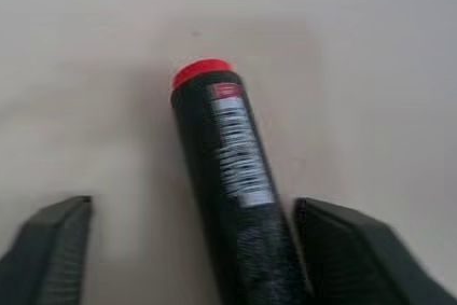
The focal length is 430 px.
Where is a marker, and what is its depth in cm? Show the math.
Location: (239, 209)
Edges: (211, 260), (293, 239)
Size in the image = sqrt((293 - 211)^2 + (260 - 239)^2) = 85 px
Actual size: about 1.7 cm
Distance = focal length * actual size / size in the image = 430 * 1.7 / 85 = 8.6 cm
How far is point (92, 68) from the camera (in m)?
0.115
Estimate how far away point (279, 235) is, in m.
0.086
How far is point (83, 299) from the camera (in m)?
0.095
